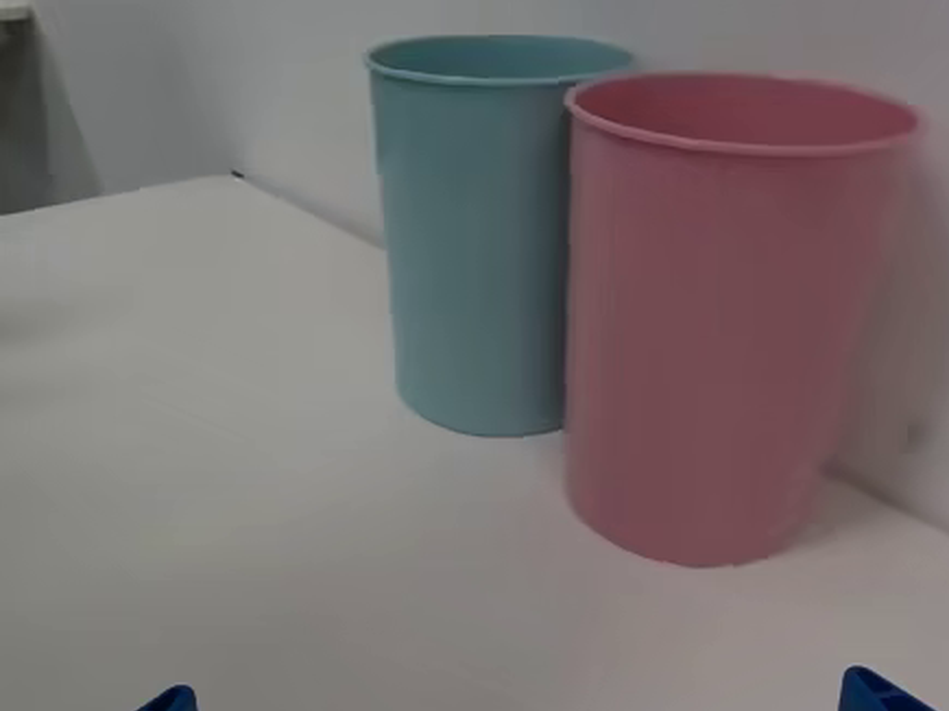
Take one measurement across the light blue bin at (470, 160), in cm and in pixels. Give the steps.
True span ≈ 26.4 cm
Edge pixels: (498, 38), (498, 435)
Span in pixels = 435 − 38 = 397 px
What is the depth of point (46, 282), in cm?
77.1
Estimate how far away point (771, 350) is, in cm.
38.9
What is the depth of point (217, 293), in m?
0.753
